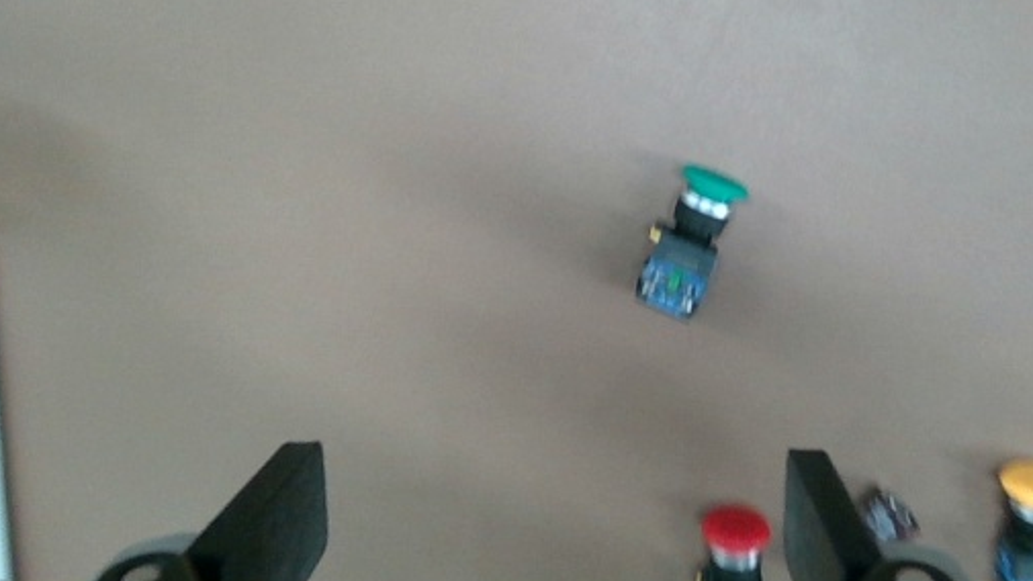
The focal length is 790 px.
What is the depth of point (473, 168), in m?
0.458
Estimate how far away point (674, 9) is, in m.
0.437
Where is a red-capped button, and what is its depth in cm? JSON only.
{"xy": [735, 526], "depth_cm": 43.8}
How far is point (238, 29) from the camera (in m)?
0.465
